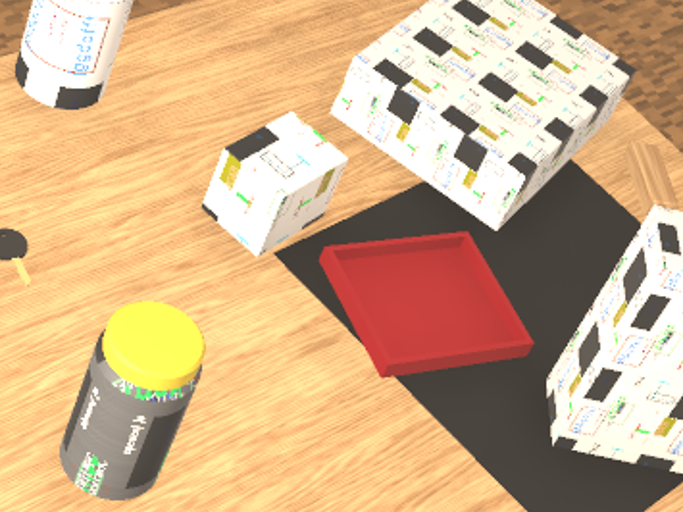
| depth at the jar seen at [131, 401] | 1.07 meters. |
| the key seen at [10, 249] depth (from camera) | 1.26 meters. |
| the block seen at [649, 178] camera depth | 1.52 meters. |
